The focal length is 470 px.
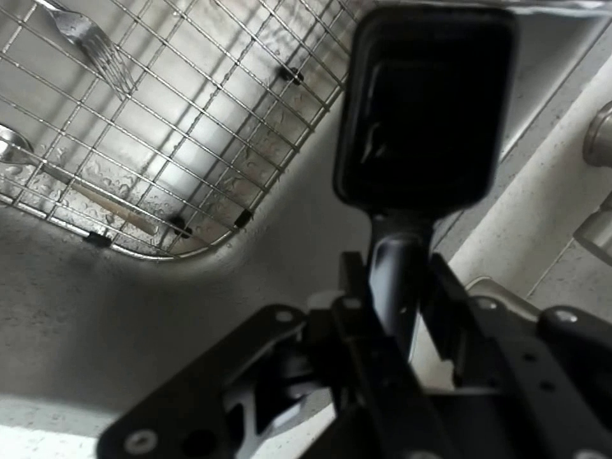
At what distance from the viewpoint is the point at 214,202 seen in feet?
1.59

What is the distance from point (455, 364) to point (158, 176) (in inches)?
14.48

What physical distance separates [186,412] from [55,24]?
0.36m

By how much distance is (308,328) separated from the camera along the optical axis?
0.403 feet

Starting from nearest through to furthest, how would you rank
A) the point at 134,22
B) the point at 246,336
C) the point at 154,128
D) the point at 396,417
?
the point at 396,417 → the point at 246,336 → the point at 134,22 → the point at 154,128

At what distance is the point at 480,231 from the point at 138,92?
0.30m

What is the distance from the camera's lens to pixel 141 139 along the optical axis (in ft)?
1.38

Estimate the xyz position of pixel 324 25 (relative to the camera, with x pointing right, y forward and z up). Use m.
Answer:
(0.018, 0.464, 0.202)

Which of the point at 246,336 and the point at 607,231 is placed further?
the point at 607,231

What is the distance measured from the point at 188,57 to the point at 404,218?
335 millimetres

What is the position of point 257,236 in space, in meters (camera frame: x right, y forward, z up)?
(-0.052, 0.499, -0.008)

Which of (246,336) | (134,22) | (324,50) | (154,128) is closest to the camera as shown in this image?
(246,336)

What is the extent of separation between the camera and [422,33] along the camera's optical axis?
0.405 ft

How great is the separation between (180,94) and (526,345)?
1.270ft

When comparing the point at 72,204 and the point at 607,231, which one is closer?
the point at 607,231

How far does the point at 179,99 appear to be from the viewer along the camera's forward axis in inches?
16.75

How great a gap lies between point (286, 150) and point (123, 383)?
11.26 inches

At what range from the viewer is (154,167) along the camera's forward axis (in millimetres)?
440

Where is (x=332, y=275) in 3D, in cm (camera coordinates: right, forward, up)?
(2.3, 41.5, -4.0)

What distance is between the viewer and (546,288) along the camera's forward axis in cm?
41.3

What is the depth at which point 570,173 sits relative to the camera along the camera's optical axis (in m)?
0.37

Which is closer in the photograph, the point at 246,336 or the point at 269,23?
the point at 246,336

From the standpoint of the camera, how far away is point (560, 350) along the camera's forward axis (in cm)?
11.5
